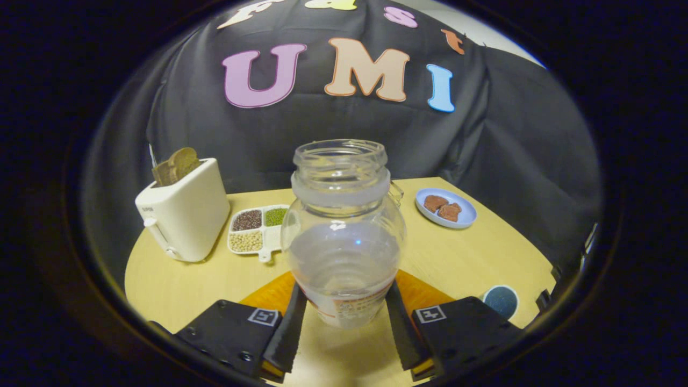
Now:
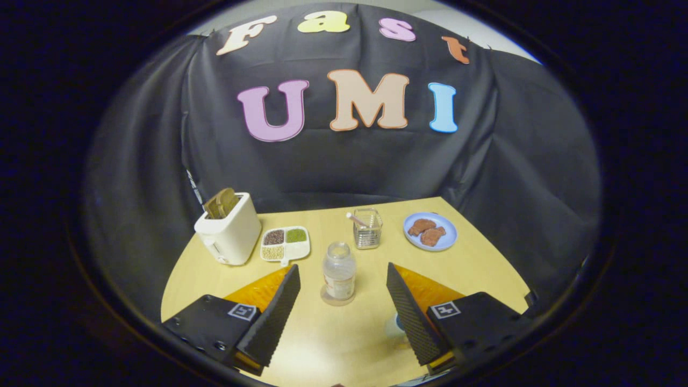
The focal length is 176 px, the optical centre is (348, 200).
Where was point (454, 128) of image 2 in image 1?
[452, 108]
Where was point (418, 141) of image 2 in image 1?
[416, 117]
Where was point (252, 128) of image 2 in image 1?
[230, 93]
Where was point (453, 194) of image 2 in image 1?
[450, 176]
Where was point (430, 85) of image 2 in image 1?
[428, 66]
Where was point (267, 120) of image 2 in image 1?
[250, 83]
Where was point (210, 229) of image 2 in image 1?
[152, 200]
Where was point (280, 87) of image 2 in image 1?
[274, 50]
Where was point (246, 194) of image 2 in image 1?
[211, 159]
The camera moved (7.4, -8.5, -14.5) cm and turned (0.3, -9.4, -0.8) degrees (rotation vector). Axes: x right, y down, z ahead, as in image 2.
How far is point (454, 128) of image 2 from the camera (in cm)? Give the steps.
Match in image 1: (452, 108)
Lens distortion: too large to triangulate
Estimated depth: about 69.1 cm
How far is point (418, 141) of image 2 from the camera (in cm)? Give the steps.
Match in image 1: (416, 117)
Lens distortion: too large to triangulate
Estimated depth: about 72.0 cm
